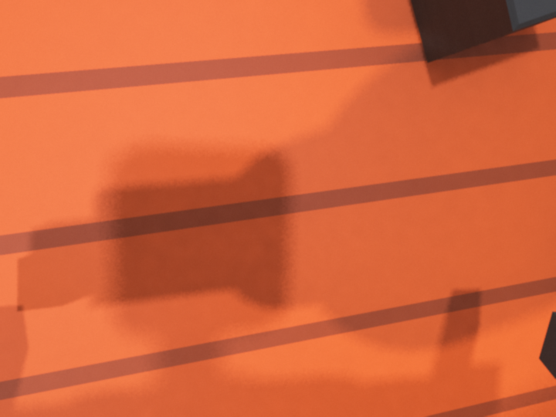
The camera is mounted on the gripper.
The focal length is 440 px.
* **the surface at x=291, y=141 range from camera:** 0.098 metres.
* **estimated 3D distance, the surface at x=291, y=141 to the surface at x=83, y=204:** 0.046 metres.
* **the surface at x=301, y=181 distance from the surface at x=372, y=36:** 0.036 metres.
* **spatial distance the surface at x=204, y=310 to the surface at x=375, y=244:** 0.043 metres.
